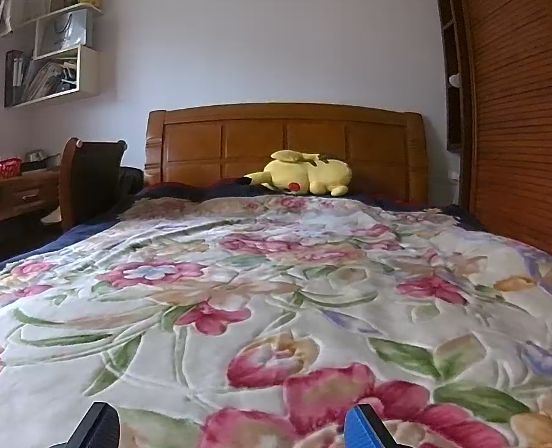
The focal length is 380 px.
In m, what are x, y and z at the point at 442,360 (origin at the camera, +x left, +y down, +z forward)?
(-0.162, 0.121, 0.322)

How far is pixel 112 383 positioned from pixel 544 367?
0.407m

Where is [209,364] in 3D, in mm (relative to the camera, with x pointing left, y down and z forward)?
(58, 122, 315)

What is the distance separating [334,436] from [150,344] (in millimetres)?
209

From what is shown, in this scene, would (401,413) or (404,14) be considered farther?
(404,14)

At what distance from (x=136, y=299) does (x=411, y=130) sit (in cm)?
156.1

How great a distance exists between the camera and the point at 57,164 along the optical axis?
6.215ft

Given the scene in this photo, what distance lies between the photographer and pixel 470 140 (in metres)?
1.359

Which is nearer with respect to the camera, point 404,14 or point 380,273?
point 380,273

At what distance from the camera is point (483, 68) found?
4.073ft

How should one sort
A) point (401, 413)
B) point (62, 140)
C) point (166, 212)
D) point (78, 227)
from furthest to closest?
point (62, 140)
point (166, 212)
point (78, 227)
point (401, 413)

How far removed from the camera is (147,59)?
182.7 cm

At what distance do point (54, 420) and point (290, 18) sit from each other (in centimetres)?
195.5

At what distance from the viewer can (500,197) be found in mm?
1166

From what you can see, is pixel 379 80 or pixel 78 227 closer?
pixel 78 227

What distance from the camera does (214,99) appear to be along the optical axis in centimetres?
183.3

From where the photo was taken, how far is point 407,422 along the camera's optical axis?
0.233 meters

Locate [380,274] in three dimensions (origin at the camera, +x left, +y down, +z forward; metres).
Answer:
(-0.173, 0.079, 0.616)

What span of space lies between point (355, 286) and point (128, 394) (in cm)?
37.9

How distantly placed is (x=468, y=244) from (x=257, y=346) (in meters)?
0.612

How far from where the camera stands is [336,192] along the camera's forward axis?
4.965 feet

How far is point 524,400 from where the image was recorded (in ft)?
0.805

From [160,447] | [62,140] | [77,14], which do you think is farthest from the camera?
[62,140]
